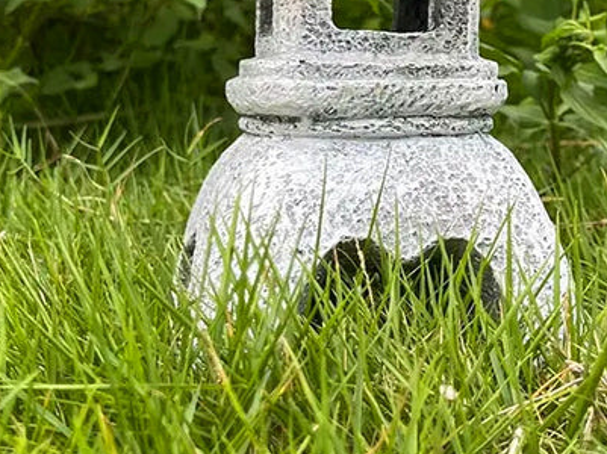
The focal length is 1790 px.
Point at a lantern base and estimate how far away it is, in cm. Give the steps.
Pixel: (371, 215)
Opposite edges: (192, 212), (550, 221)
Span in pixels = sqrt((550 - 192)^2 + (221 - 212)^2) = 358 px
True span: about 12.5 cm
Distance from the camera = focal length * true span / span in pixels = 1790 * 12.5 / 358 = 62.5 cm
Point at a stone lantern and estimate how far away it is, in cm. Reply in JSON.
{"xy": [401, 79], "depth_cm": 63.4}
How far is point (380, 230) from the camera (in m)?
0.62
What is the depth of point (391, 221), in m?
0.62
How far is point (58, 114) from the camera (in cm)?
91.9
